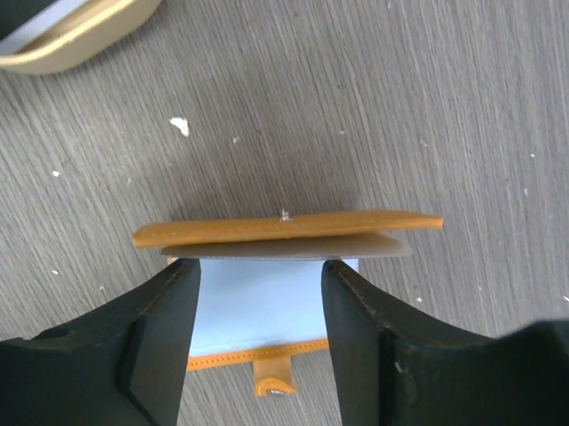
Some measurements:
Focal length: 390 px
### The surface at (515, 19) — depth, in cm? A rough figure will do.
21

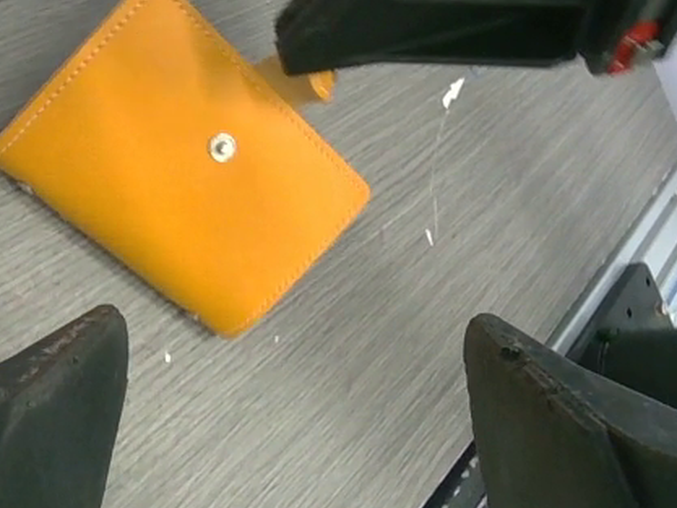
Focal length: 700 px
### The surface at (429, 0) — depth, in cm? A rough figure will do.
17

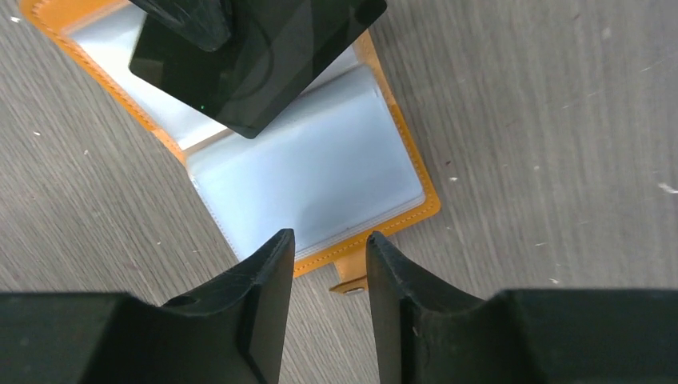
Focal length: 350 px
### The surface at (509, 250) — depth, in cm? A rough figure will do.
19

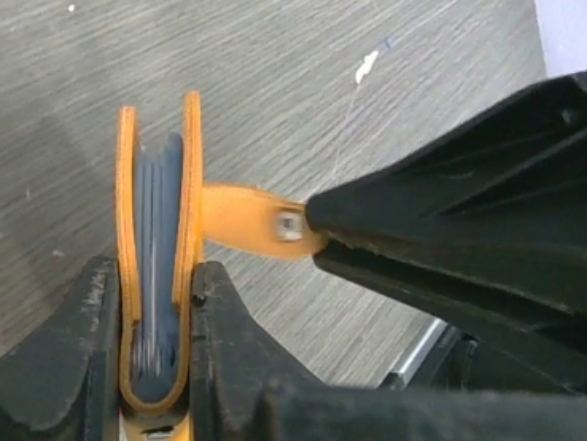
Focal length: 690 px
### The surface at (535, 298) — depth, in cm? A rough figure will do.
17

